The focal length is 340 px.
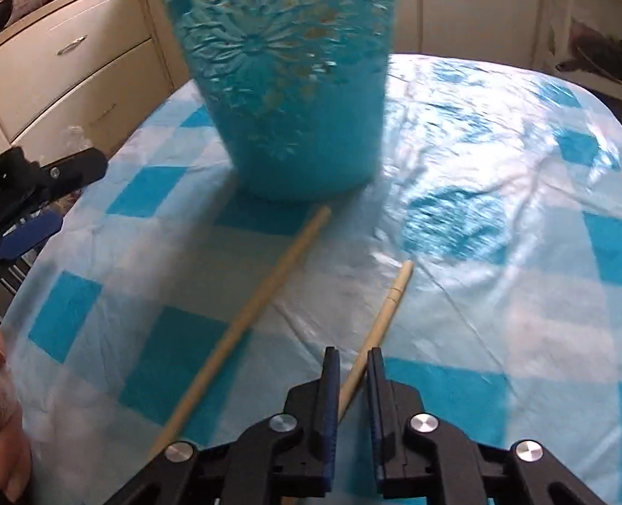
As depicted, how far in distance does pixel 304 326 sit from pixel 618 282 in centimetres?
17.1

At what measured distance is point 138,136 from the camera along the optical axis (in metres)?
0.297

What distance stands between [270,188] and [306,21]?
10.1 cm

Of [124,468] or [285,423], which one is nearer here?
[285,423]

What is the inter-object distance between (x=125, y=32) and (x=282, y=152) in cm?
142.7

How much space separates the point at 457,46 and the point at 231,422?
44.91 inches

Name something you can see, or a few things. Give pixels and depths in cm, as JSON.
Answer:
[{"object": "teal cut-out basket", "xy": [289, 75], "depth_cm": 13.8}]

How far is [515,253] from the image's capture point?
151mm

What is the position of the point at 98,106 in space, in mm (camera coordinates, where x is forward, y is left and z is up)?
(1029, 847, 577)

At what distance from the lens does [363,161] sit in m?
0.191

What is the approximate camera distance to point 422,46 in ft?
2.957

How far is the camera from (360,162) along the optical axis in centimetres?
19.0

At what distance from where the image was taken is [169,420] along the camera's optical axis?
0.405ft

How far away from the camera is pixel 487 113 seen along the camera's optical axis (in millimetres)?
243

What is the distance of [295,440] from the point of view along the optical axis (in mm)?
73

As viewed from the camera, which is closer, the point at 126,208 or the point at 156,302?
the point at 156,302

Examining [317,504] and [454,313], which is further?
[454,313]

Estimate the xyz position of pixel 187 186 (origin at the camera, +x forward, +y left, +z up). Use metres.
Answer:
(0.229, 0.090, 0.048)
